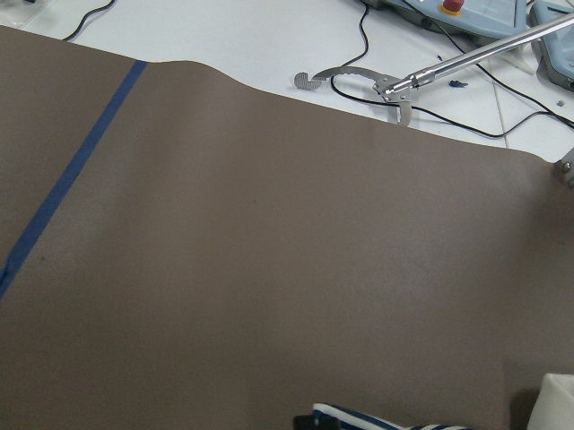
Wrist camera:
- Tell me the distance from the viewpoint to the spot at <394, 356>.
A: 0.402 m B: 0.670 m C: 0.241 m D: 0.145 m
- C
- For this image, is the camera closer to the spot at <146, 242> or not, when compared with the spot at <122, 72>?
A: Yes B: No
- A
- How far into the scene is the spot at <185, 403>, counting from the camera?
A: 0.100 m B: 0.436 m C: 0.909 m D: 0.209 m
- D
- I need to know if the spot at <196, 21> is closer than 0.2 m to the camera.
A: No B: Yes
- A
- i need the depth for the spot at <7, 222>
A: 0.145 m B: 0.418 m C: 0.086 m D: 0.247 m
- D
